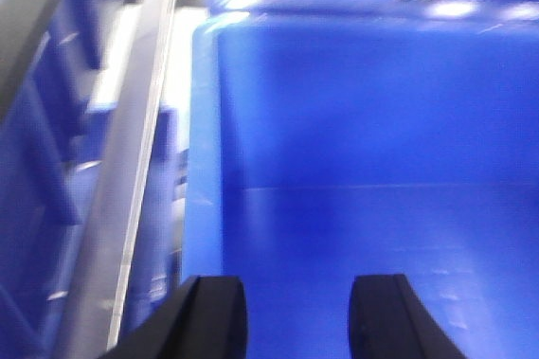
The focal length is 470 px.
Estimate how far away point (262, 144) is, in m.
0.401
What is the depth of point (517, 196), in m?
0.467
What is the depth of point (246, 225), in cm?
41.4
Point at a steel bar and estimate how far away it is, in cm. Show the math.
Position in the image: (123, 201)
Edges: (102, 166), (147, 176)
Apparent size = √((147 − 102)² + (176 − 166)²) = 46 px
Real size ≈ 4.1 cm
Distance from the camera = focal length × real size / apparent size = 470 × 4.1 / 46 = 41.9 cm
